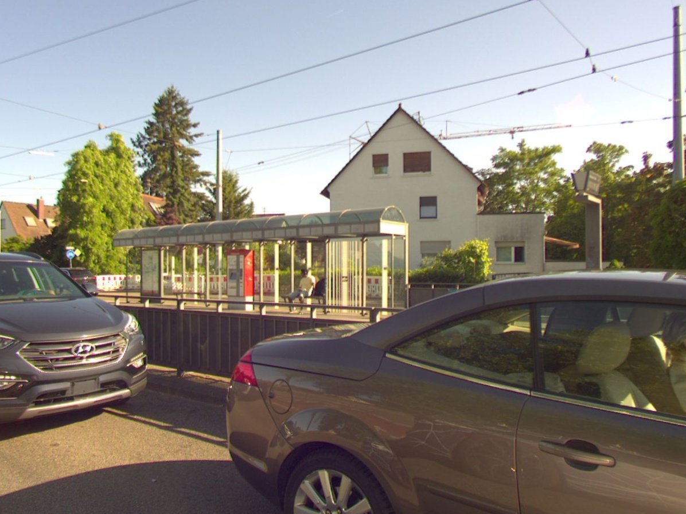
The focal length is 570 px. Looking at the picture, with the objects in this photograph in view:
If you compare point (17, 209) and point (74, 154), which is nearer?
point (74, 154)

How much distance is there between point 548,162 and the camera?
5625cm

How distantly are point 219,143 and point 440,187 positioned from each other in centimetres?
1443

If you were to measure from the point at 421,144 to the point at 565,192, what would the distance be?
23.4 metres

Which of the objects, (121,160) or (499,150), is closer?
(121,160)

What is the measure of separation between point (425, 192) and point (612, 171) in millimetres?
16900

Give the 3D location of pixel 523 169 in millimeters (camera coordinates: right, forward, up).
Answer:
(17425, 57801, 8291)

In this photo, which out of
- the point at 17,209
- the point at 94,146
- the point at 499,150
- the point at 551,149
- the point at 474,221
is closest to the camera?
the point at 474,221

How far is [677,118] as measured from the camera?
69.3ft

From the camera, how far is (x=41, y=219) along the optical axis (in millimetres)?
70844

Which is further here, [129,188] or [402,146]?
[129,188]

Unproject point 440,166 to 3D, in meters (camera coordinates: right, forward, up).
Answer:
(5.98, 36.42, 5.48)

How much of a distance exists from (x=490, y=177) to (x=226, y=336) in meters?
53.8

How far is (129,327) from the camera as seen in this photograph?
220 inches

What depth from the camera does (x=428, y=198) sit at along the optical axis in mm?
36580

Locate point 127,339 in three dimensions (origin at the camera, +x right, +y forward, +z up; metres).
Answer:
(-2.09, 5.38, -0.78)

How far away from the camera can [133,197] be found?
4819cm

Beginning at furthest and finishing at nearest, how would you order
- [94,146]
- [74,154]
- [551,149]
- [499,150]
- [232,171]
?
[232,171]
[499,150]
[551,149]
[94,146]
[74,154]

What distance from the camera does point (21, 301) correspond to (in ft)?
17.7

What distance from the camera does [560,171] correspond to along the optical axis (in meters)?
54.7

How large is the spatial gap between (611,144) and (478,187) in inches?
576

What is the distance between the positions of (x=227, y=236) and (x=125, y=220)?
33.1 m

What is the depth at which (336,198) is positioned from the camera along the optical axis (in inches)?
1480
